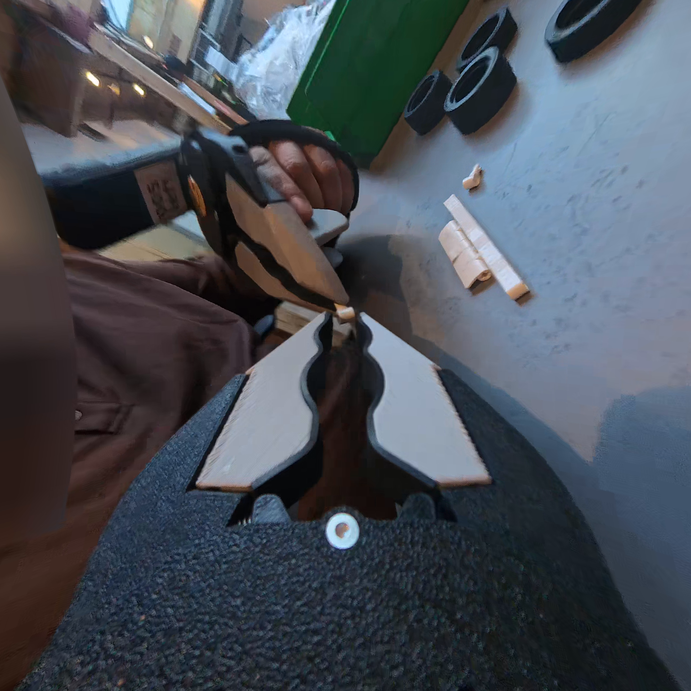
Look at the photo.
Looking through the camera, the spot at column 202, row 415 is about 8 centimetres away.
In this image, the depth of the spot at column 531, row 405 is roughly 12 centimetres.
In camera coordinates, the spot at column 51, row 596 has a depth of 17 centimetres.
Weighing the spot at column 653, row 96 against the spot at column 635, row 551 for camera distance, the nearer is the spot at column 635, row 551.
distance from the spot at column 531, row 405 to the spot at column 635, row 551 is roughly 5 centimetres
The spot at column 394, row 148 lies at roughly 32 centimetres from the camera.
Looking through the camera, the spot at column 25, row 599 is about 16 centimetres away.
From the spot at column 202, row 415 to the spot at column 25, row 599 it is 21 centimetres.
